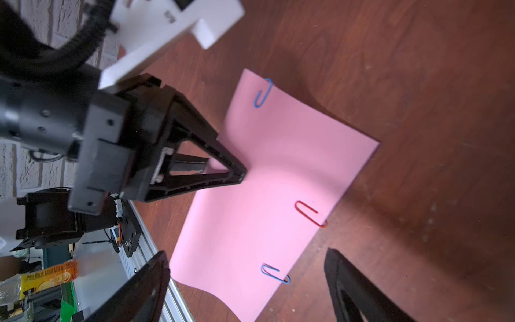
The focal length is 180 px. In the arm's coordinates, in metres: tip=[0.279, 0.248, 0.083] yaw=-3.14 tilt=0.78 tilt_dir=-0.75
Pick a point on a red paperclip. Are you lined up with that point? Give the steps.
Red paperclip: at (309, 213)
Where the gripper would land, going straight down: (299, 224)
Error right in the picture ≈ 0.008 m
Error up in the picture ≈ 0.009 m
Picture right, in the arm's axes = (cos(yaw), sin(yaw)) = (cos(-3.14), sin(-3.14)) = (-1.000, -0.002)
Picture up, in the arm's axes = (-sin(yaw), cos(yaw)) = (0.002, -1.000)
Move = error right × picture right + error up × picture up = 0.008 × (-1.000, -0.002) + 0.009 × (0.002, -1.000) = (-0.008, -0.009) m
Goal = tip + move = (0.279, 0.248) + (-0.008, -0.009) = (0.271, 0.239) m
Distance to move = √((-0.008)² + (-0.009)²) = 0.012 m
Lined up (within 0.02 m)? 0.012 < 0.02, so yes
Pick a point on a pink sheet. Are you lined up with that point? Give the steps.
Pink sheet: at (278, 167)
Where the gripper would land, going straight down: (299, 224)
Error right in the picture ≈ -0.019 m
Error up in the picture ≈ 0.045 m
Picture right, in the arm's axes = (cos(yaw), sin(yaw)) = (cos(-3.14), sin(-3.14)) = (-1.000, -0.002)
Picture up, in the arm's axes = (-sin(yaw), cos(yaw)) = (0.002, -1.000)
Move = error right × picture right + error up × picture up = -0.019 × (-1.000, -0.002) + 0.045 × (0.002, -1.000) = (0.019, -0.045) m
Goal = tip + move = (0.279, 0.248) + (0.019, -0.045) = (0.298, 0.203) m
Distance to move = √(0.019² + (-0.045)²) = 0.049 m
Lined up (within 0.02 m)? 0.049 ≥ 0.02, so no
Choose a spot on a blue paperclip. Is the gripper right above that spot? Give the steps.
Blue paperclip: at (274, 274)
Where the gripper would land, going straight down: (299, 224)
Error right in the picture ≈ -0.025 m
Error up in the picture ≈ -0.048 m
Picture right, in the arm's axes = (cos(yaw), sin(yaw)) = (cos(-3.14), sin(-3.14)) = (-1.000, -0.002)
Picture up, in the arm's axes = (-sin(yaw), cos(yaw)) = (0.002, -1.000)
Move = error right × picture right + error up × picture up = -0.025 × (-1.000, -0.002) + (-0.048) × (0.002, -1.000) = (0.025, 0.048) m
Goal = tip + move = (0.279, 0.248) + (0.025, 0.048) = (0.304, 0.296) m
Distance to move = √(0.025² + 0.048²) = 0.054 m
Lined up (within 0.02 m)? 0.054 ≥ 0.02, so no
